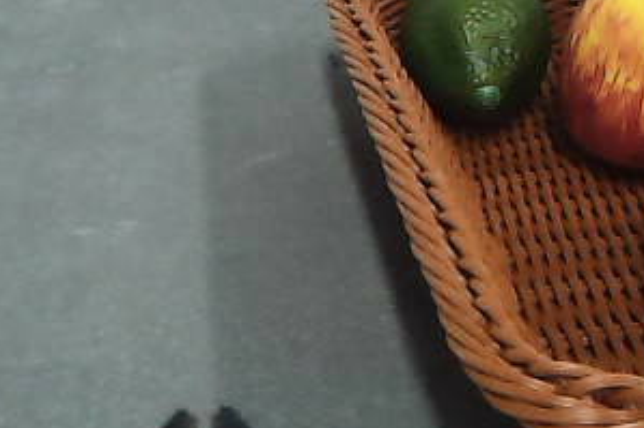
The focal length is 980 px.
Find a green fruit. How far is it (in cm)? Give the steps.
Position in the image: (474, 35)
Edge pixels: (401, 36), (550, 36)
Size in pixels = 550 − 401 = 149 px
True size ≈ 5.4 cm
Depth = focal length × true size / size in pixels = 980 × 5.4 / 149 = 35.5 cm
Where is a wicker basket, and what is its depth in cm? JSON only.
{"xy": [537, 239], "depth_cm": 31.9}
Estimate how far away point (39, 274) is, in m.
0.354
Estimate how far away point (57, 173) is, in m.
0.414
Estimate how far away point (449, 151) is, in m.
0.355
